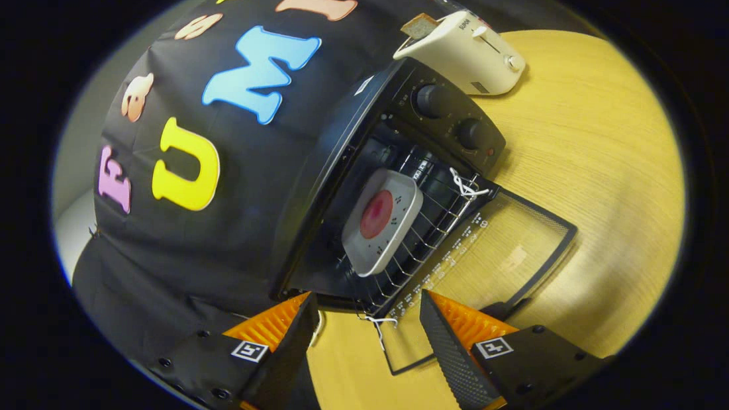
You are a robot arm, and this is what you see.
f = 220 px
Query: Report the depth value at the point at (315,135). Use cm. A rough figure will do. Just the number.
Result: 62
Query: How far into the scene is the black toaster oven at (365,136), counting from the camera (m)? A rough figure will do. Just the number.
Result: 0.18
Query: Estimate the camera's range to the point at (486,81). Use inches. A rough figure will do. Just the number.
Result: 9
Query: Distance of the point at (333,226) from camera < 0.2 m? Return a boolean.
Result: False
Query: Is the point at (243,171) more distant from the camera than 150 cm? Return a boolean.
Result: False
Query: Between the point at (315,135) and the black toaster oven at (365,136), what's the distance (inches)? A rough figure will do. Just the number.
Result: 19
